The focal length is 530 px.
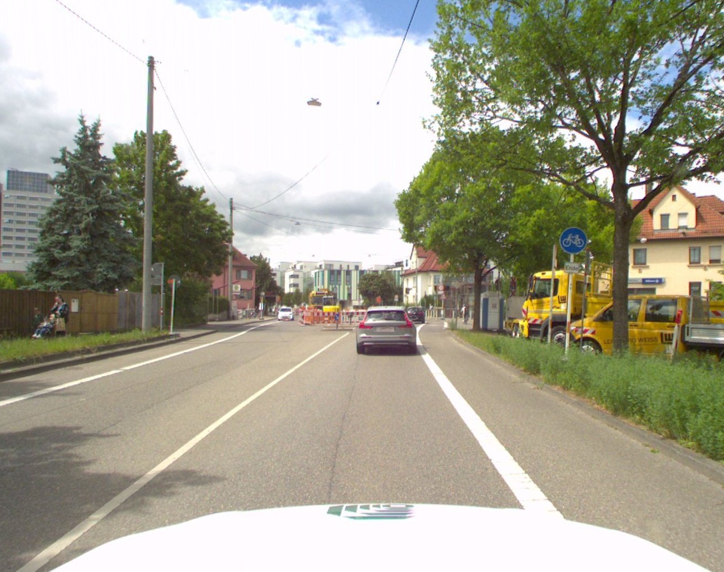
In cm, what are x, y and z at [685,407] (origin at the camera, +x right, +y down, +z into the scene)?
(332, 123, 542)

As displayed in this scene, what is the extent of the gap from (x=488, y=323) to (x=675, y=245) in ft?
81.4

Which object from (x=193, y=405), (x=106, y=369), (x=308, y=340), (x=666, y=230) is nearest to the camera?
(x=193, y=405)

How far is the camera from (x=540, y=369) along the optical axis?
9757mm

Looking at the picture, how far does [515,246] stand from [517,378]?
63.3 ft

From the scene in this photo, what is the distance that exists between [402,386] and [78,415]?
5242 millimetres

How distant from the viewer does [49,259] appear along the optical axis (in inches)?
1012

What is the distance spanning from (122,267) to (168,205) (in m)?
6.26

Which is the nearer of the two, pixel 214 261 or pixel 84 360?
pixel 84 360

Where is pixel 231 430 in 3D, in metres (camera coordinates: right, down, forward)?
(-1.59, 1.73, 6.39)

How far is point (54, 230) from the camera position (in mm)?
26464

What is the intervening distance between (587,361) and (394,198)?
21331 millimetres

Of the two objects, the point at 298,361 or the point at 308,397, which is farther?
the point at 298,361

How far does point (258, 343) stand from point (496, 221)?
1231 cm

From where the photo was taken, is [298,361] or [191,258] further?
[191,258]

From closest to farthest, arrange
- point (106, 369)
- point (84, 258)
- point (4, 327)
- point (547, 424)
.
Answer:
point (547, 424), point (106, 369), point (4, 327), point (84, 258)

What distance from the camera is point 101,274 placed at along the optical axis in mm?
25764

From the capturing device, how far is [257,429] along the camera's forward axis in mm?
6587

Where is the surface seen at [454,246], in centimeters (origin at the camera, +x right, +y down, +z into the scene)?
(448, -188, 2602)

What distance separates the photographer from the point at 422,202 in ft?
89.5

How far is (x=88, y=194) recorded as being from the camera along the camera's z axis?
88.5ft

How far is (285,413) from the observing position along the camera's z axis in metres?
7.48

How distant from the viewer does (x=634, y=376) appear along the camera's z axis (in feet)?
22.5
